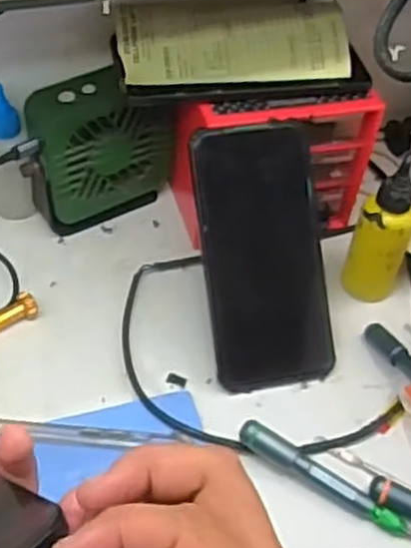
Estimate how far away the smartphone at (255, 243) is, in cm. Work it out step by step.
Opposite edges: (246, 126), (279, 386)
Actual size across the line of sight ≈ 16.7 cm
Size in pixels = √((279 - 246)² + (386 - 126)²) = 262 px
Focal length ≈ 770 px
Distance = focal length × actual size / size in pixels = 770 × 16.7 / 262 = 49.1 cm
